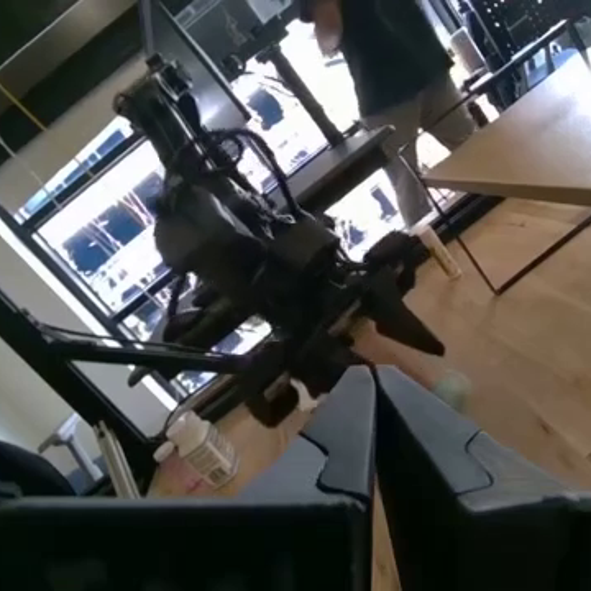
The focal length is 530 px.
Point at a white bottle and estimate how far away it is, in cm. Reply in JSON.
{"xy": [206, 450], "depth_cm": 58.4}
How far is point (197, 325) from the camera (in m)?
1.096
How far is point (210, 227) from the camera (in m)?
0.389
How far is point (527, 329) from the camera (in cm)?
46.4
